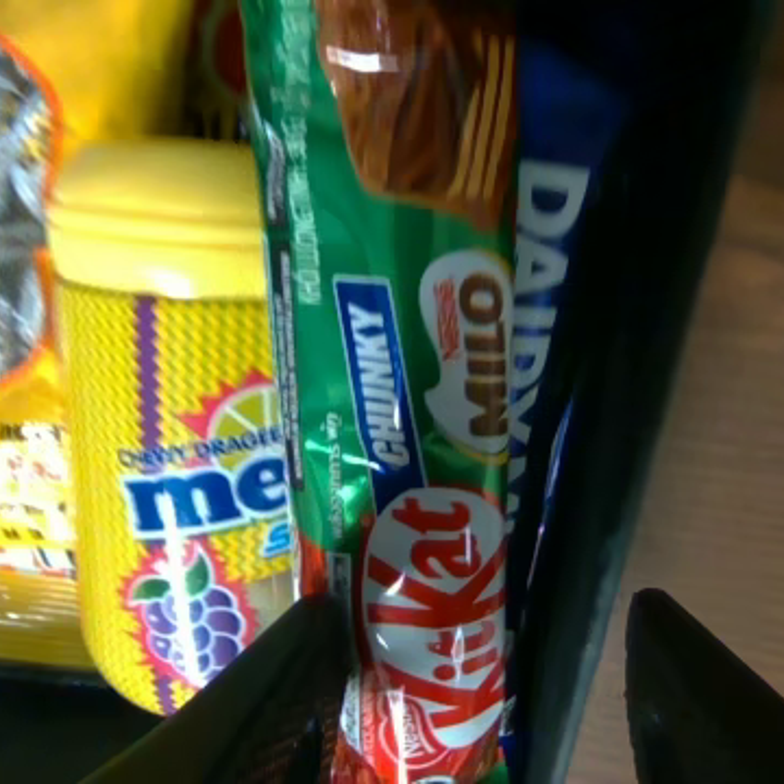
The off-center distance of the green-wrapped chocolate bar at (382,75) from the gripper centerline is 1.0 centimeters to the left.
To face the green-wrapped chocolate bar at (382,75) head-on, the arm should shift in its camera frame up.
